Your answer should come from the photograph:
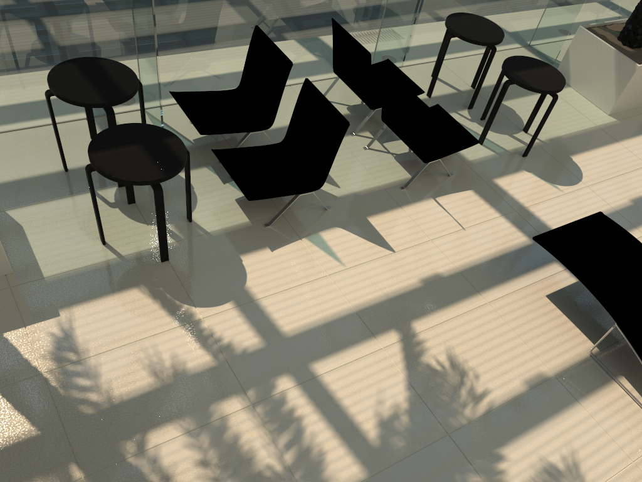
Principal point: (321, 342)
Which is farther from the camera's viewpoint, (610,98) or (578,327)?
(610,98)

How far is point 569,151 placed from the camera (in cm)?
637

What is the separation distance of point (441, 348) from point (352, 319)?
740mm

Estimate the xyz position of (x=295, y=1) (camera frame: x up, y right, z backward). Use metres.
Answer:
(3.42, -0.26, -5.49)

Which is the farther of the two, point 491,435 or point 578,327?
point 578,327

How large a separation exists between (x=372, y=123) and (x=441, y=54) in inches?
45.9

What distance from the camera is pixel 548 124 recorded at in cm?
666

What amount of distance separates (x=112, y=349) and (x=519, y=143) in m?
5.06

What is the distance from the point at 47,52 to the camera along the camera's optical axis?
4.66 metres

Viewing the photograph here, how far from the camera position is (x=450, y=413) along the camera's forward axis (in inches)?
156

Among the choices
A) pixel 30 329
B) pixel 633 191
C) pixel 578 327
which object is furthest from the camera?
pixel 633 191

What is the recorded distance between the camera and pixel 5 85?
4679 mm

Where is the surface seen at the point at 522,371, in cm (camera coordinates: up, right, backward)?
(-23, 159, -432)

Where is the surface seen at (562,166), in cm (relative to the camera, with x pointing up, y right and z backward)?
(198, 272, -616)

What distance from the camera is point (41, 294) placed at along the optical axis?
13.1 feet

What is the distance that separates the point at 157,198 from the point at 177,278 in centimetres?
67

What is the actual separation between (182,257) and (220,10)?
8.38 ft

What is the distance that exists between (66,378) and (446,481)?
2624mm

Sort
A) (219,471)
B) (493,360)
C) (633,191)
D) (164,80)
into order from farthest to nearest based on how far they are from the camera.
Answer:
(633,191), (164,80), (493,360), (219,471)

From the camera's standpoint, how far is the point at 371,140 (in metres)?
5.72

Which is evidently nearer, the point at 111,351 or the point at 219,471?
the point at 219,471

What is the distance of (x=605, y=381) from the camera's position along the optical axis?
440 cm

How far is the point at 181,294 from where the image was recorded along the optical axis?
13.8 feet
